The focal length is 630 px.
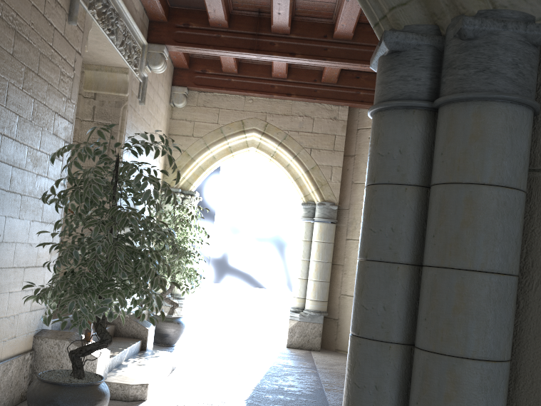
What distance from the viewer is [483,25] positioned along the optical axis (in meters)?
1.74

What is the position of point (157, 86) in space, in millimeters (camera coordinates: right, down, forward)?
(-1203, -1238, 6780)

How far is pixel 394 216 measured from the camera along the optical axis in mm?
1868

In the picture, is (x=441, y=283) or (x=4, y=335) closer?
(x=441, y=283)

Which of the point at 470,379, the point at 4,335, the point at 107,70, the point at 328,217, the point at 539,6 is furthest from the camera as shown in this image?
the point at 328,217

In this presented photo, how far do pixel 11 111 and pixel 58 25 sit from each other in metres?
0.81

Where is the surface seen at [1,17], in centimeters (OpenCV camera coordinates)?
(-130, -89, 307)

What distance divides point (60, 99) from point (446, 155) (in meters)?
2.89

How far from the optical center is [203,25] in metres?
6.09

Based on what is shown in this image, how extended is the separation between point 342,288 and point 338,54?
114 inches

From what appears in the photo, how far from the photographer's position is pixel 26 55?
340cm

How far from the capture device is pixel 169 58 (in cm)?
728

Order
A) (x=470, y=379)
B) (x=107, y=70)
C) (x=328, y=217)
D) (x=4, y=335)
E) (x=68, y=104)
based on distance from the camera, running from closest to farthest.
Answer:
(x=470, y=379), (x=4, y=335), (x=68, y=104), (x=107, y=70), (x=328, y=217)

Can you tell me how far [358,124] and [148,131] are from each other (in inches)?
104

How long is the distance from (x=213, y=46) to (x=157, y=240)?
3.11 meters

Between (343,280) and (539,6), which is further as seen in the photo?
(343,280)

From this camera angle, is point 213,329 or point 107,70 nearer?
point 107,70

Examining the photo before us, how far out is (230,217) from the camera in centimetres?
942

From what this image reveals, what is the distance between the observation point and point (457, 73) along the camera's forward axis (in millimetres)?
1781

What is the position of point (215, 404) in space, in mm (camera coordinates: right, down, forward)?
(-372, 1368, 4221)

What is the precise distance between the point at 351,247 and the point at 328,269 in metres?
0.39

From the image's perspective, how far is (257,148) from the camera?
777cm

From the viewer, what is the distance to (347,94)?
24.7 ft
